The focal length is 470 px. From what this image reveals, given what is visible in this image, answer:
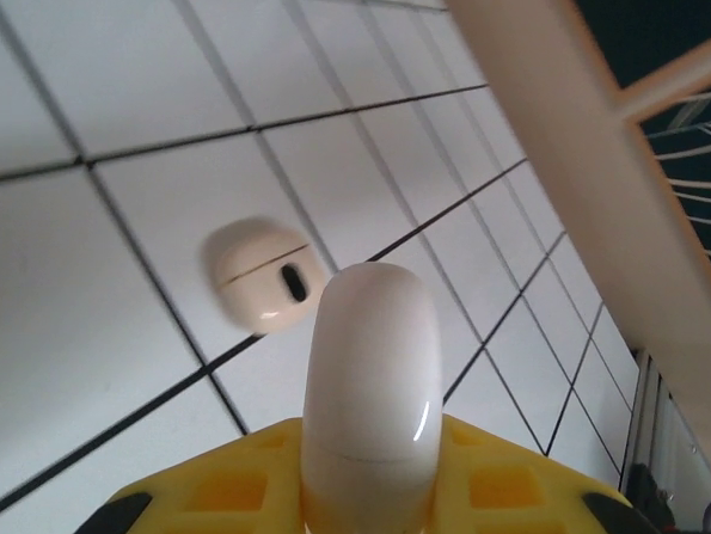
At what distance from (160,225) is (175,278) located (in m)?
0.03

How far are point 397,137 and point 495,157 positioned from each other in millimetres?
173

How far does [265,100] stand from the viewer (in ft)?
0.94

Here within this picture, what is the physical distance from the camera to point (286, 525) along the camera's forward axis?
5.8 cm

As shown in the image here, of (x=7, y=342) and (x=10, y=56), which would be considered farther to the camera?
(x=10, y=56)

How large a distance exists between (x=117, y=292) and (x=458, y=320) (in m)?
0.23

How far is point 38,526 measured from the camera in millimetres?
144

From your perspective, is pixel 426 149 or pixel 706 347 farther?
pixel 706 347

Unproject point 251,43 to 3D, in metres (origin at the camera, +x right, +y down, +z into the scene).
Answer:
(-0.065, -0.140, 0.295)

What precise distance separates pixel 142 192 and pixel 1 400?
0.10 meters

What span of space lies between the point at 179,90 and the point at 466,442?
0.23m

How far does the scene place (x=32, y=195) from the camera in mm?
177

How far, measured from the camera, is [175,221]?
0.21m

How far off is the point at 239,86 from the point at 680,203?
54.0 cm

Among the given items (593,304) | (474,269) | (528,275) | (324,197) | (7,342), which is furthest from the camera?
(593,304)

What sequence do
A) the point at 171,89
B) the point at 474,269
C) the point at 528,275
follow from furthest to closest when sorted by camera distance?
the point at 528,275, the point at 474,269, the point at 171,89

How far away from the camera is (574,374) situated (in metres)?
0.45

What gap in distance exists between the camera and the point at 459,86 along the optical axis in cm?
50.6

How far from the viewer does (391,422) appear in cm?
6.3

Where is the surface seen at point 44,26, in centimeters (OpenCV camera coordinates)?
(-13.5, -10.4, 20.4)

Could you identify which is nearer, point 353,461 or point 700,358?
point 353,461

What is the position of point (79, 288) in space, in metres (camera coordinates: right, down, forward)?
(-0.104, 0.008, 0.176)

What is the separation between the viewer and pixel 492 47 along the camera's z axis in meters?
0.61
